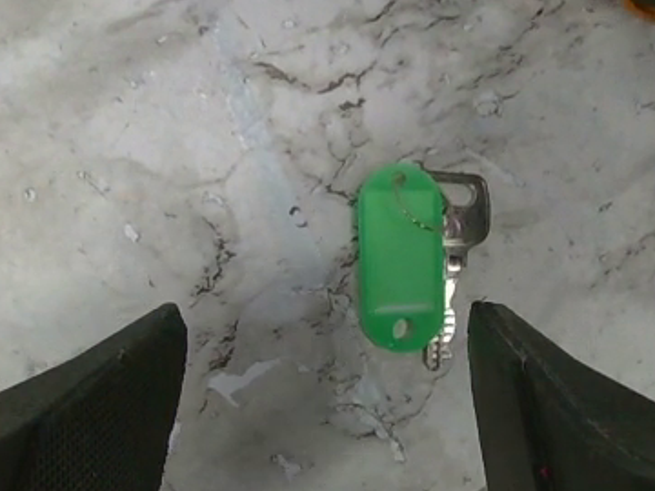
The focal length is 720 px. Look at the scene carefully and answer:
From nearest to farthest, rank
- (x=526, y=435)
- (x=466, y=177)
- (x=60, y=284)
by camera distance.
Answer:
(x=526, y=435) < (x=60, y=284) < (x=466, y=177)

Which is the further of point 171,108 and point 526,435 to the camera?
point 171,108

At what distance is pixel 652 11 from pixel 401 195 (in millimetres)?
97

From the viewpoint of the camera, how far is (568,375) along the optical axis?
10.0 centimetres

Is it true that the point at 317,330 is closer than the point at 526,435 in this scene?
No

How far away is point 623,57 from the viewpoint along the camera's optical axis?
0.661 ft

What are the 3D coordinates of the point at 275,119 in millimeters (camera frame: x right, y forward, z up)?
(-13, 179, 32)

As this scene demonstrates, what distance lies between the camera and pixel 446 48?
7.43 inches

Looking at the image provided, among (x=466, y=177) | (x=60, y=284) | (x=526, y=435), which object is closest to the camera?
(x=526, y=435)

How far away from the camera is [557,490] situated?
0.281 ft

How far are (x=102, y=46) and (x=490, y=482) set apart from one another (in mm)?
128

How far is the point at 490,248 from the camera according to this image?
0.193 meters

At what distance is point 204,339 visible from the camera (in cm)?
17.6

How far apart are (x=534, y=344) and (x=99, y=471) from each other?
0.068 m

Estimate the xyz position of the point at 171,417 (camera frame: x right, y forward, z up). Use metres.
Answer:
(-0.029, 0.137, -0.033)

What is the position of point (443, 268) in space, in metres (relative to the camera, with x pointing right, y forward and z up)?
(0.030, 0.185, -0.006)

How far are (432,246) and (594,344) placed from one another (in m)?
0.061

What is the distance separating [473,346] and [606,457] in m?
0.073

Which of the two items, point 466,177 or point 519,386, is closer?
point 519,386

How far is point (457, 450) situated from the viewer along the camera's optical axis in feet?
0.632

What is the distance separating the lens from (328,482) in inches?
7.26

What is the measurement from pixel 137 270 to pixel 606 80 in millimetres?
139

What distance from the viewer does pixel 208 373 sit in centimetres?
17.6
